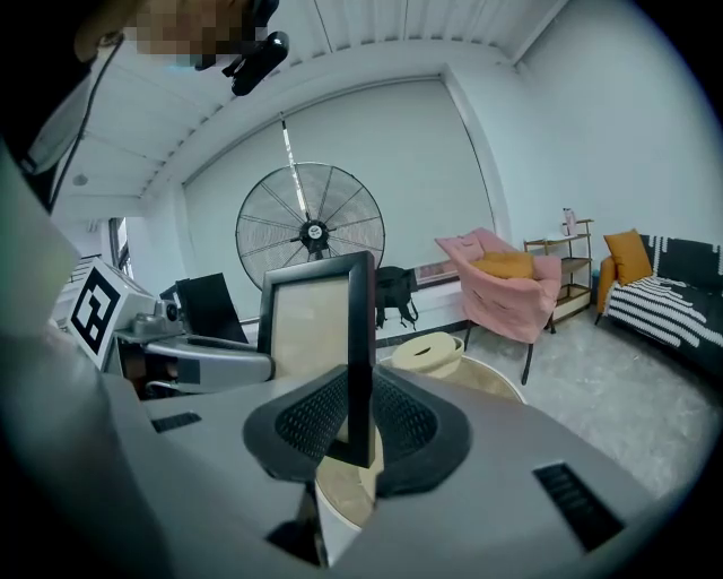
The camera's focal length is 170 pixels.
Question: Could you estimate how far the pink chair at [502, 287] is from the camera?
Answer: 2.4 feet

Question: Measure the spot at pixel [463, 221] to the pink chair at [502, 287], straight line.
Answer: 2.9 feet

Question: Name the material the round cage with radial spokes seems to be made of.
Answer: Metal wire

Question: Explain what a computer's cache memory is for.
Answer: Cache memory keeps frequently used data close to the processor so it can be accessed quickly.

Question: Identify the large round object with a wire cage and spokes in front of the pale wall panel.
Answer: It is a large electric fan.

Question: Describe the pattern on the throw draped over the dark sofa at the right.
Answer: Black and white stripes

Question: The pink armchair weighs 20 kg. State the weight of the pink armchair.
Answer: The pink armchair weighs 20 kg.

